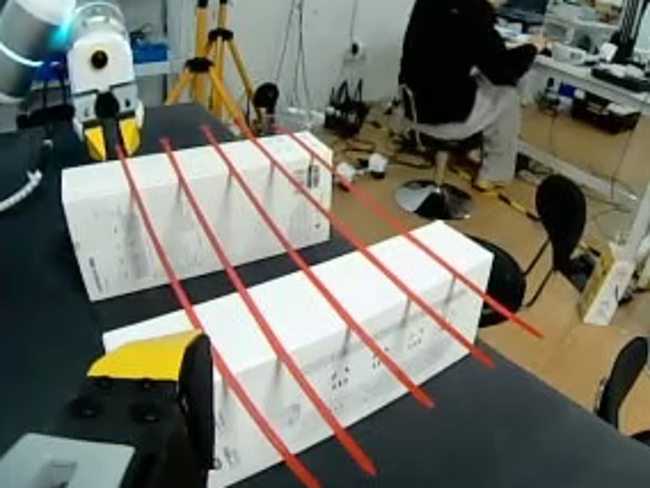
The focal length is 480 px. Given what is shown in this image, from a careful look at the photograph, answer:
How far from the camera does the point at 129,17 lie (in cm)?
206.5

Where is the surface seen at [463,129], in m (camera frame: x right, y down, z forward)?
(0.537, -0.446, 1.788)

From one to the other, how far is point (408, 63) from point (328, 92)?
1.315 metres

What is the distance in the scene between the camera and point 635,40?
117.75 inches

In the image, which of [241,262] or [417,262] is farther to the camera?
[241,262]

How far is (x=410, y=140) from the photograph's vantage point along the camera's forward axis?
2730 millimetres

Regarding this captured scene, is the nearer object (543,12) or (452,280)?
(452,280)

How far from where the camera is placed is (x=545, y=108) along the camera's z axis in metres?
3.659

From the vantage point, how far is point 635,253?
5.300 feet

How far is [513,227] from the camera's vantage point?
6.688ft

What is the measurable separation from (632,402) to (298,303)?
1.363 meters

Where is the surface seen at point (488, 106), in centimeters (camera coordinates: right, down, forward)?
(64.5, -54.4, 178.2)

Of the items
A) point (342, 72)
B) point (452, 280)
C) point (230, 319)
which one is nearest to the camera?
point (230, 319)

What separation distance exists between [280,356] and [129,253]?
0.239 metres

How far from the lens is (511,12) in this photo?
7.087 feet

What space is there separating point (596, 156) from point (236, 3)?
2.495 m

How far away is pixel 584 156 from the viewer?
2.826 metres

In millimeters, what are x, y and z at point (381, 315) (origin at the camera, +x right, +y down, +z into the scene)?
(34, 45, 307)

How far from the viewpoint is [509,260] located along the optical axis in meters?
1.132

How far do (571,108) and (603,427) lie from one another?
3.987m

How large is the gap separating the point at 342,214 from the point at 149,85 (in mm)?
1203

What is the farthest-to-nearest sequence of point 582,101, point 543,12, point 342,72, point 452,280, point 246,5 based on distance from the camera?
point 582,101 > point 342,72 > point 246,5 > point 543,12 > point 452,280

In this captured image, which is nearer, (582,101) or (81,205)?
(81,205)
